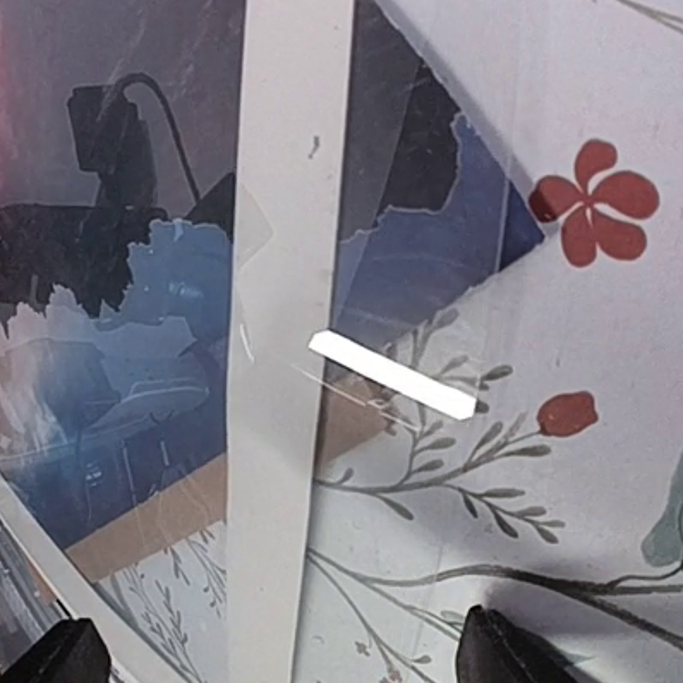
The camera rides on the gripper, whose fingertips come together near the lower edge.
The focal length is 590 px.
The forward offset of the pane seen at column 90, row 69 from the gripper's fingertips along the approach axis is 100 mm.
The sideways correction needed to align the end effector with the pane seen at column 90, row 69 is 51 mm left.
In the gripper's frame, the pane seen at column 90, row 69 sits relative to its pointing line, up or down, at 96 mm up.
